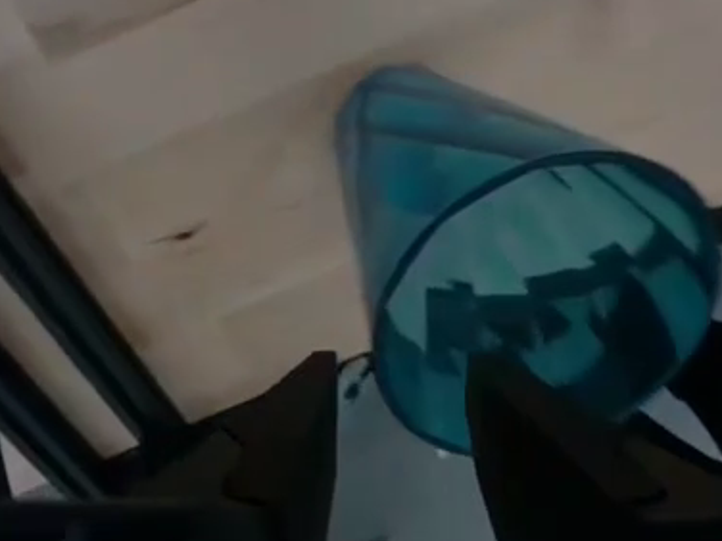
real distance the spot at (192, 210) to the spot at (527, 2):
18 cm
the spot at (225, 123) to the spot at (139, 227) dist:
7 cm
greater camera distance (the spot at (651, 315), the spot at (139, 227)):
the spot at (139, 227)
